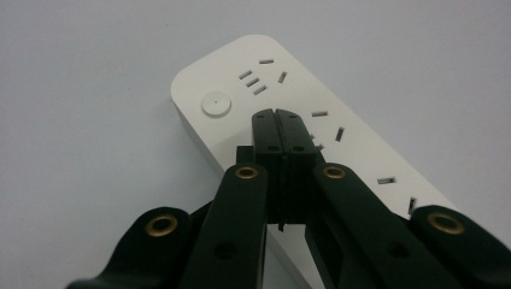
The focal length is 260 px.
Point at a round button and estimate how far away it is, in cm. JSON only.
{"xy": [216, 104], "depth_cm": 12.7}
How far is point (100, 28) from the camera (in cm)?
20.2
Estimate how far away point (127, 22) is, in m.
0.20
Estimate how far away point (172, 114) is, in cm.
16.5
